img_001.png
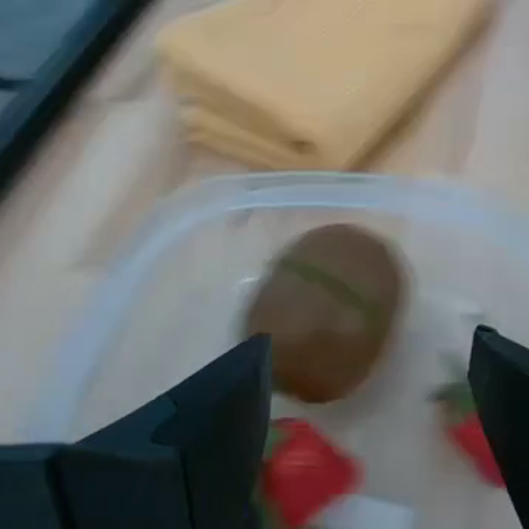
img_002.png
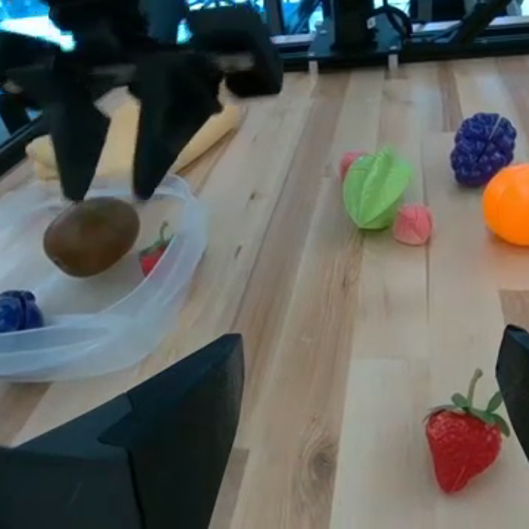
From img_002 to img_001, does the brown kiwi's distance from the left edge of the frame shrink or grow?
grow
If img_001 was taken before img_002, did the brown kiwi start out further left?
no
